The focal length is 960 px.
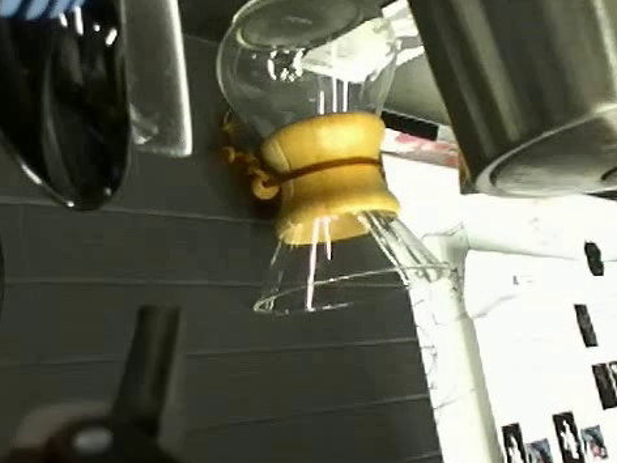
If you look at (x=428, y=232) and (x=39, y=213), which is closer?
(x=39, y=213)

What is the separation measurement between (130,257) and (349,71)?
255 millimetres

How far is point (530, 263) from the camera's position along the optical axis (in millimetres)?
1381

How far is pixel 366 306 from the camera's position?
2.595 feet

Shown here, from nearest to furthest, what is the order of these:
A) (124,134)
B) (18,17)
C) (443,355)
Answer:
(18,17) < (124,134) < (443,355)

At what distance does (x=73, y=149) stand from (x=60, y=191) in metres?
0.01

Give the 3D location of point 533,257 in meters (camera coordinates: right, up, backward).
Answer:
(0.326, -0.037, -1.402)

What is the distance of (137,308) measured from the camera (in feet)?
1.98

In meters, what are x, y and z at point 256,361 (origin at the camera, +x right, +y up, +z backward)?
(-0.037, -0.091, -0.672)

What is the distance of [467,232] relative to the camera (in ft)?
4.17

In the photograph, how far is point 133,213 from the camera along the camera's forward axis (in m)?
0.62

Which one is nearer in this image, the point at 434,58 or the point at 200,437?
the point at 434,58

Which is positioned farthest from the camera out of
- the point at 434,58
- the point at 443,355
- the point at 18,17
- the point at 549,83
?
the point at 443,355

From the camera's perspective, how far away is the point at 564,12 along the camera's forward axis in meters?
0.28

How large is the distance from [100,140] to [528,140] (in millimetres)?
128

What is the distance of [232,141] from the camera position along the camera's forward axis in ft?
2.33

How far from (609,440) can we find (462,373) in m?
0.39

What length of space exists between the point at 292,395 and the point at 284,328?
0.160 ft

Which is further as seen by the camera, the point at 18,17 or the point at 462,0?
the point at 462,0

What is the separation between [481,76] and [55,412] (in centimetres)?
34.1

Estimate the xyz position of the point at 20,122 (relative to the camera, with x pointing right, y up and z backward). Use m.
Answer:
(-0.072, 0.027, -0.236)

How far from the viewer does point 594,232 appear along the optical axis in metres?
1.60

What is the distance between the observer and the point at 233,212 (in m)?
0.70
